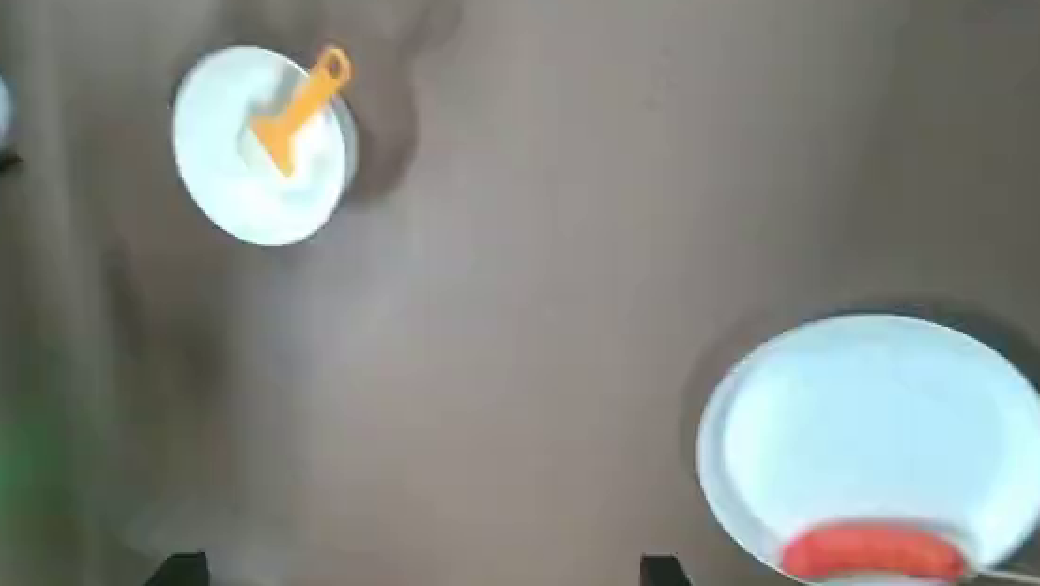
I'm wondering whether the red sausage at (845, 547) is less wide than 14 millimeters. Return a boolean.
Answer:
false
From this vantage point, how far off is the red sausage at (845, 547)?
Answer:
approximately 0.431 meters
